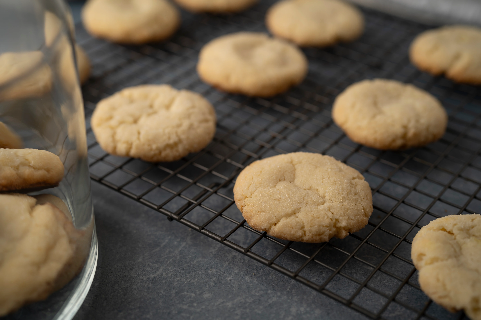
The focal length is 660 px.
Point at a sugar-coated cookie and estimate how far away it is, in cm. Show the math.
Pixel: (303, 197)
Edges: (233, 190), (371, 204)
Size in pixels = √((371 − 233)² + (204 − 190)²) = 139 px
True size ≈ 6.4 cm
Depth = focal length × true size / size in pixels = 660 × 6.4 / 139 = 30.4 cm
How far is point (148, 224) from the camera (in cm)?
32.5
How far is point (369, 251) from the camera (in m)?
0.310
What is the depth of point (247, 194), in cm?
30.9
